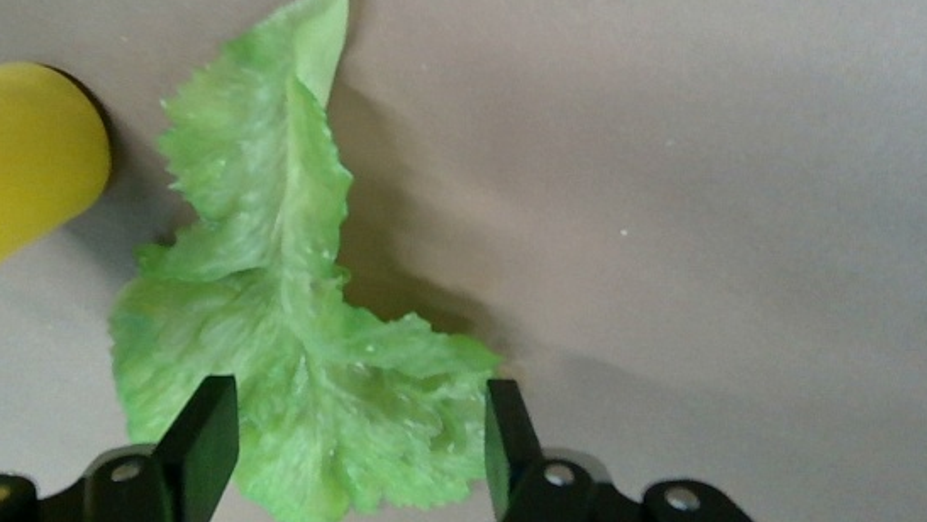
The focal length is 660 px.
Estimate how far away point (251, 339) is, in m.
0.172
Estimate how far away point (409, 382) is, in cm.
17.0
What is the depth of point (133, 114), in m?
0.186
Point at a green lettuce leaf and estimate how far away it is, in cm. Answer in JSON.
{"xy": [360, 410], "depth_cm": 17.0}
